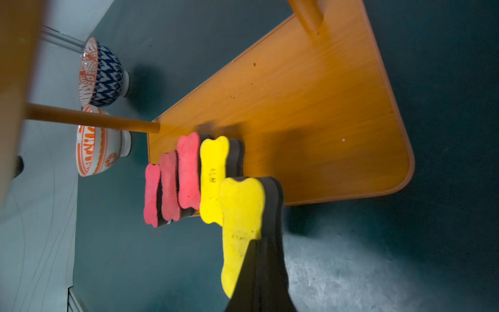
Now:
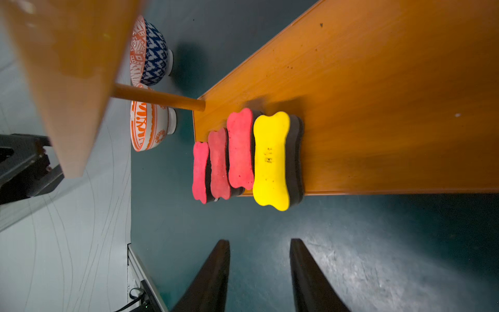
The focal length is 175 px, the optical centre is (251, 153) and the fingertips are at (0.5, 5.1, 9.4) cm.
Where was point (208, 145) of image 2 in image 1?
[160, 167]
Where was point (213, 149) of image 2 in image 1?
[164, 171]
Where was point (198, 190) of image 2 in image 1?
[150, 214]
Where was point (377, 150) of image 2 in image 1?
[295, 167]
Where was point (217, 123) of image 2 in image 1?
[171, 145]
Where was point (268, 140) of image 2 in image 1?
[212, 161]
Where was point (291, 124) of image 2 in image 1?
[230, 147]
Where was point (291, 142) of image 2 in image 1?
[232, 163]
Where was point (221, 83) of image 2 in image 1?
[175, 107]
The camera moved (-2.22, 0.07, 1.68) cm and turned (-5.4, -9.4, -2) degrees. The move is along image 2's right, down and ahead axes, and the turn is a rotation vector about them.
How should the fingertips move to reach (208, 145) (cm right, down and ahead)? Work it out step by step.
In image 1: (160, 167)
Lens distortion: small
Without the rotation = (160, 167) rotated by (5.4, 9.4, 2) degrees = (194, 148)
Disparity in x = 194 - 208 = -14 px
Pixels from centre = 194 - 251 = -57 px
Depth = (focal length × move right - pixels from centre × move ahead) / disparity = (175 × (-2.22) - (-57) × 1.68) / (-14) = (-388.5 - (-95.76)) / (-14) = -292.74 / (-14) = 20.9 cm
Right of the camera = (x - centre x) × depth / focal length = (208 - 251) × 20.9 / 175 = -5.1 cm
Down from the camera = (y - centre y) × depth / focal length = (145 - 153) × 20.9 / 175 = -1.0 cm
From the fingertips = (right, down, depth) - fingertips = (-5.1, -1.0, 20.9) - (0.5, 5.1, 9.4) = (-5.6, -6.1, 11.5) cm
If I closed now, would that point be between the fingertips? no
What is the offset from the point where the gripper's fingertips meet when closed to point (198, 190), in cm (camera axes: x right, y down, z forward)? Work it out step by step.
In image 1: (150, 214)
Lens distortion: small, but non-square pixels can throw off triangulation
Depth by eye ≈ 21.3 cm
Right of the camera ≈ -6.4 cm
Down from the camera ≈ 4.2 cm
From the fingertips = (right, down, depth) - fingertips = (-6.4, 4.2, 21.3) - (0.5, 5.1, 9.4) = (-6.9, -0.9, 11.9) cm
If I closed now, would that point be between the fingertips? no
